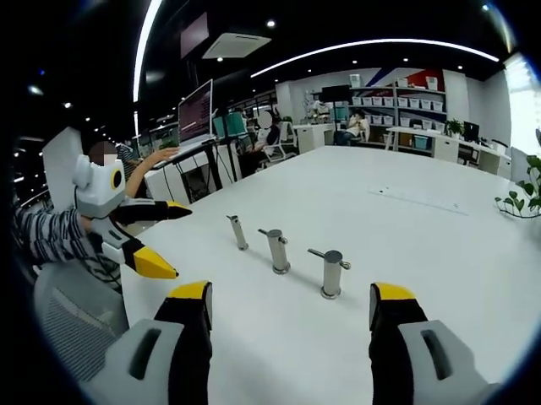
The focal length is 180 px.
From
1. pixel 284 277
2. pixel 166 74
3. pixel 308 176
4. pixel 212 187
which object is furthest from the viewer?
pixel 166 74

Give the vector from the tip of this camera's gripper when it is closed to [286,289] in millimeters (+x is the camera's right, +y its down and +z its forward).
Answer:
(3, 47, 91)

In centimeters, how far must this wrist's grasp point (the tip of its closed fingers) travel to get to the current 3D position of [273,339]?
8.8

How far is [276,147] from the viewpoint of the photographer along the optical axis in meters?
2.615

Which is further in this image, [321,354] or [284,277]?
[284,277]

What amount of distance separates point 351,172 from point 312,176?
13.9 centimetres

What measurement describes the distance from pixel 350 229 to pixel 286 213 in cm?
14.3

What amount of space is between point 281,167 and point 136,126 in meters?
5.348

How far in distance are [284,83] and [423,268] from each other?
630.9cm

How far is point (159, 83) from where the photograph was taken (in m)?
2.591

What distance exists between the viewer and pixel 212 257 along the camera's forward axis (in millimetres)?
292

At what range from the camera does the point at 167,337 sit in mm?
64

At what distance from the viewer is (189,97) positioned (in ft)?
2.117

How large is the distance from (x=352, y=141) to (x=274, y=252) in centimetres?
394.5

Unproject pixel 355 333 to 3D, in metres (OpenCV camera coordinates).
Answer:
(0.079, 0.136, 0.143)

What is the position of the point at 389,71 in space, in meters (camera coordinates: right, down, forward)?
(3.049, -3.815, 3.234)

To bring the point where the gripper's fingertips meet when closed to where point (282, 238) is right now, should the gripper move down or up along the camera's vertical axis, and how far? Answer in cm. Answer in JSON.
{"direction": "up", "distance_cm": 2.3}

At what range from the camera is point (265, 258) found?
0.276 m

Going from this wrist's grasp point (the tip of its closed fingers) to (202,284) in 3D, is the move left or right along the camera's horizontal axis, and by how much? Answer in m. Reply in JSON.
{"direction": "left", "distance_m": 0.070}

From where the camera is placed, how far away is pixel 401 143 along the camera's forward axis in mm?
3422

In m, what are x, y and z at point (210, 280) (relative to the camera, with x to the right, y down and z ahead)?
(-0.109, 0.114, 0.244)

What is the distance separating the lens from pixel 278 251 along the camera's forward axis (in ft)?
0.745

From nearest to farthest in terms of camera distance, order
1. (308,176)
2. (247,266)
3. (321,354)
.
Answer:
(321,354)
(247,266)
(308,176)

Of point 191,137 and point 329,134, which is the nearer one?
point 191,137

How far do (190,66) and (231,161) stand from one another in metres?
1.339

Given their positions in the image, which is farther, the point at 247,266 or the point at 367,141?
the point at 367,141

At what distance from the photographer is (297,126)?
3333 millimetres
